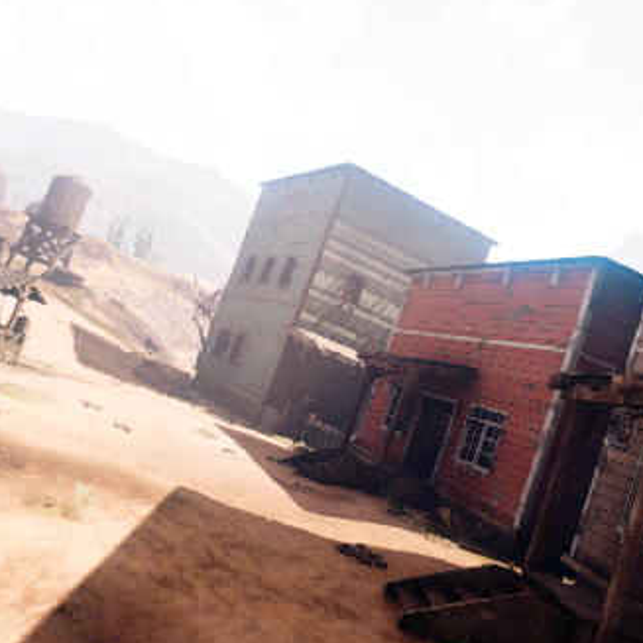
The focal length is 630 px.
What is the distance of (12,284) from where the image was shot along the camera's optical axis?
1499 centimetres

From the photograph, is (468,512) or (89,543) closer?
(89,543)

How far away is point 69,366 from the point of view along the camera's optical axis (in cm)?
2053

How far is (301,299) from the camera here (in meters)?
25.2

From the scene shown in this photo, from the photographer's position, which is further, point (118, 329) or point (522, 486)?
point (118, 329)

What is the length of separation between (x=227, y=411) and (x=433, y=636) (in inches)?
752

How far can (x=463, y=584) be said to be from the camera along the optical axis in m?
9.25

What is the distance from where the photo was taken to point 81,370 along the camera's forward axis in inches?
816

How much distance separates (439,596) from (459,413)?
8.97 m

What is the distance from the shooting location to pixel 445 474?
17233mm

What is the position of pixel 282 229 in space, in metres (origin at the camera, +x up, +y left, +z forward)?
(4.34, 1.98, 28.94)

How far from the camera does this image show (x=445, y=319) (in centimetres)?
1973

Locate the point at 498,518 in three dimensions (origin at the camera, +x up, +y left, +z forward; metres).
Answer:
(-4.24, -3.70, 15.10)

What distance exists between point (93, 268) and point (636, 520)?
47171 mm

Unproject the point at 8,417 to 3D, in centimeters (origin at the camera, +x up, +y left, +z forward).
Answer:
(-160, 522, 988)

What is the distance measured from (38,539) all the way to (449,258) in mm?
24771

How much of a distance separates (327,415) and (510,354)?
11.1 m

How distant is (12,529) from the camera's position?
5.82m

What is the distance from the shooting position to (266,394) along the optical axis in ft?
81.6

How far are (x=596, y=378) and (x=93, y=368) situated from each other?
17648 mm

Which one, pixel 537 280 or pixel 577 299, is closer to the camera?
pixel 577 299

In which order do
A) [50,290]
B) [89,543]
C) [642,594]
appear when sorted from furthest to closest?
[50,290], [642,594], [89,543]

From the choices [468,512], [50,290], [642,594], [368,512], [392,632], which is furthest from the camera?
[50,290]
